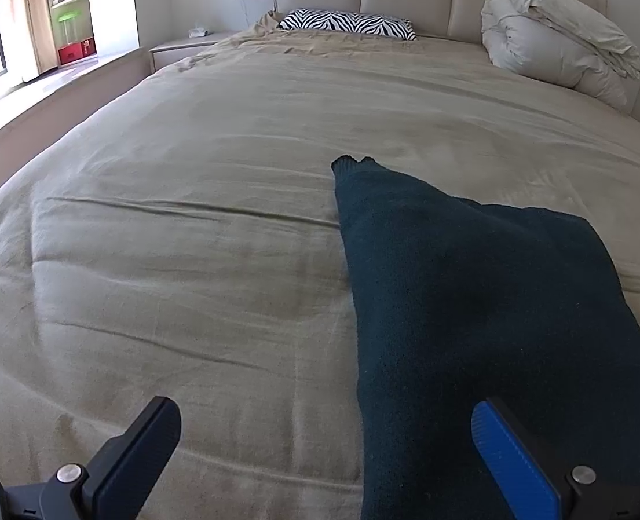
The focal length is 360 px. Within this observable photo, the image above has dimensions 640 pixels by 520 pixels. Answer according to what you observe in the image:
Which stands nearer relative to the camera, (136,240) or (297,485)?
(297,485)

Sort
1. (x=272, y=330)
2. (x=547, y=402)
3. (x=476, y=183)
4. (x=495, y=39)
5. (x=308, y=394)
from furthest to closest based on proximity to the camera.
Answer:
(x=495, y=39) > (x=476, y=183) > (x=272, y=330) > (x=308, y=394) > (x=547, y=402)

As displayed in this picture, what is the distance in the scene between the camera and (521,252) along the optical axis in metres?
0.216

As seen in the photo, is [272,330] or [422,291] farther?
[272,330]

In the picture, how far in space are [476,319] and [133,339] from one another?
19.9 cm

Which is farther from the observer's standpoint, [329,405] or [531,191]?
[531,191]

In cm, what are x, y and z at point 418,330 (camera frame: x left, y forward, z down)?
(-4.6, 16.1, 3.3)

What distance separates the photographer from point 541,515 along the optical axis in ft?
0.180

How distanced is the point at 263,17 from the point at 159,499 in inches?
75.95

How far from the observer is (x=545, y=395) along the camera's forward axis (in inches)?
5.65

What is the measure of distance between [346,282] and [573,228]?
209 millimetres

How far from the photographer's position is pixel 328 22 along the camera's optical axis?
1374 millimetres

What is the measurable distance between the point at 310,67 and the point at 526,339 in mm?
761

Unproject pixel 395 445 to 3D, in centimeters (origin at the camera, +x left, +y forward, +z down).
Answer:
(-3.0, 12.7, 7.4)

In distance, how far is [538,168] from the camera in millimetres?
434

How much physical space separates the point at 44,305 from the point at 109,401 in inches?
4.37

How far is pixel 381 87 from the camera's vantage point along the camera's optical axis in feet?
2.099

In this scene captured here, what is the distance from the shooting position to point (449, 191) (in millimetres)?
357

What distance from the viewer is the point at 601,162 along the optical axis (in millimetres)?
505

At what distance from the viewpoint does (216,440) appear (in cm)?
15.6

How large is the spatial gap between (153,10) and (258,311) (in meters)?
2.233

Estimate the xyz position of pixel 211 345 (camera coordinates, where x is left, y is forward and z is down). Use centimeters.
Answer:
(6.4, 19.8, 4.9)

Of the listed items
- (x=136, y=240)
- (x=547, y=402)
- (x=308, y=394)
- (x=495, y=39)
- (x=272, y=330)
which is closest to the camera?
(x=547, y=402)
